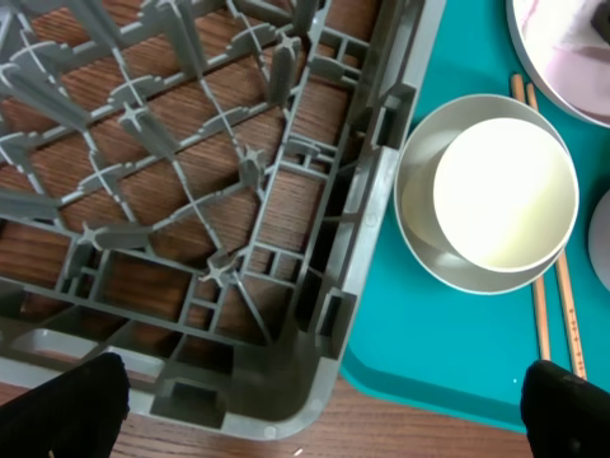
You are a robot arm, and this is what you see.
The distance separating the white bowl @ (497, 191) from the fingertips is 150 millimetres.
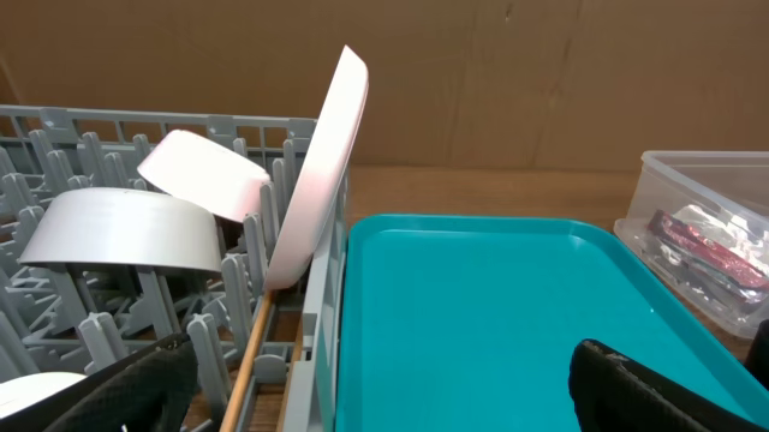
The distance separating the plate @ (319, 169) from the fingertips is 129 millimetres.
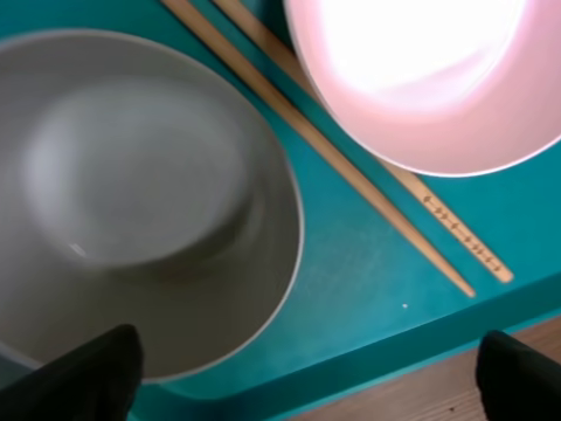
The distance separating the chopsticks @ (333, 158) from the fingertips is 94 millimetres.
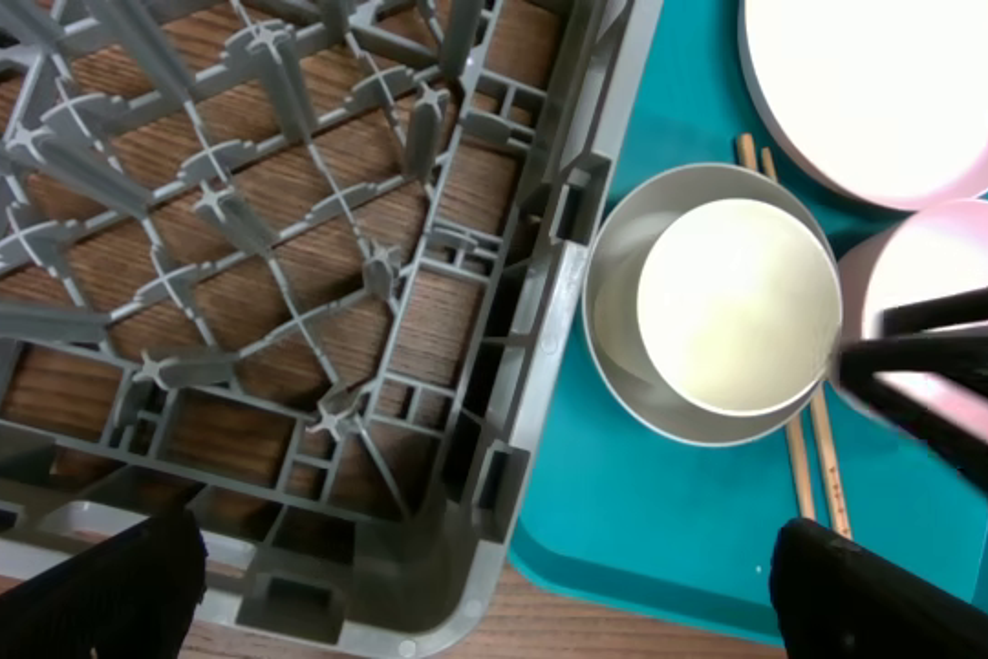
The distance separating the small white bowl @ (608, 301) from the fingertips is 146 millimetres.
